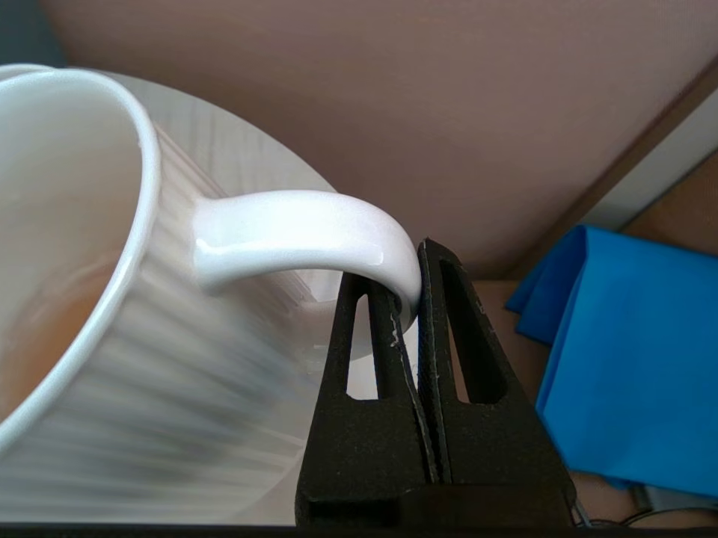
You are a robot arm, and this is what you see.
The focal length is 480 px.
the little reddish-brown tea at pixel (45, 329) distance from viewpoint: 14.4 centimeters
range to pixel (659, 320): 45.6 centimeters
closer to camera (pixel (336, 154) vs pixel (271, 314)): pixel (271, 314)
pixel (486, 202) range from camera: 54.7 centimeters
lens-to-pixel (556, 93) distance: 39.8 centimeters
